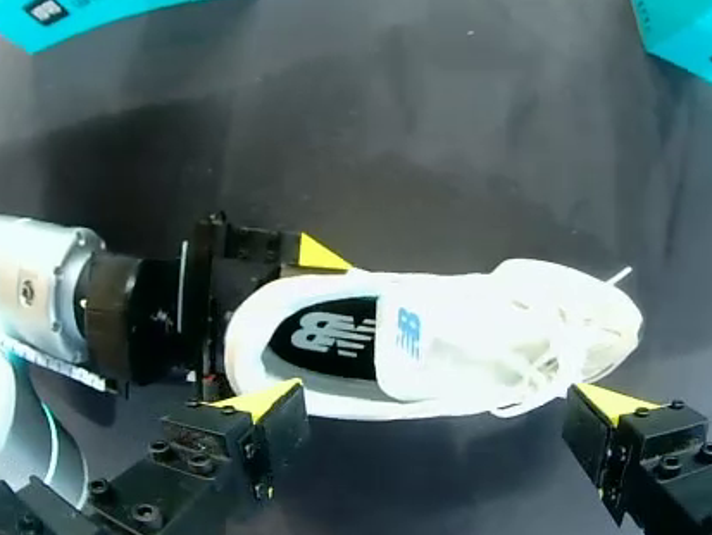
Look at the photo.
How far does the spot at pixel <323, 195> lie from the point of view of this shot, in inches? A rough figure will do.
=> Close to 11 inches.
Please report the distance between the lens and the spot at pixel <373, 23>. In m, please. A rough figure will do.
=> Close to 0.26 metres.
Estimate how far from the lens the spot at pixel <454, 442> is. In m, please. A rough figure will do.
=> Close to 0.27 metres.
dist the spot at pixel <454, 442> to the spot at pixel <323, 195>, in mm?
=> Just about 227 millimetres.
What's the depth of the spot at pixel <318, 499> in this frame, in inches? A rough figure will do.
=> Approximately 11 inches.
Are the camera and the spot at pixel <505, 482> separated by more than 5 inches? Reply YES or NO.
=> YES
